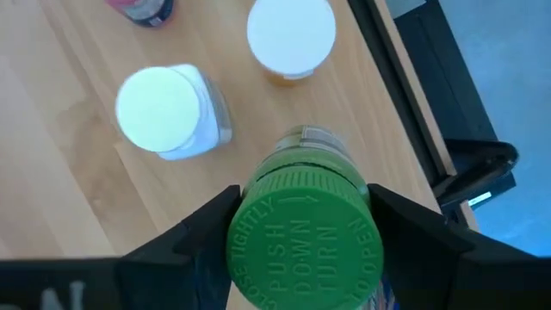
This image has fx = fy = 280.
Which is the closer of the two, the surface at x=108, y=143 or the surface at x=380, y=229?
=> The surface at x=380, y=229.
Compute the depth of the green bottle at x=296, y=232 in camera coordinates. In cm, please.
=> 8 cm.
farther from camera: the surface at x=482, y=156 than the surface at x=316, y=51? Yes or no?
=> Yes.
How far into the scene is the surface at x=127, y=189, counting from the camera? In cm, please.
=> 26 cm.
Range to the surface at x=389, y=165? In cm, please.
=> 21 cm.
What's the range from the camera to the surface at x=36, y=83? In cm, please.
=> 25 cm.
How much distance lies between the surface at x=108, y=143 and the green bottle at x=296, y=232, point to point? In cm, please.
=> 24 cm.
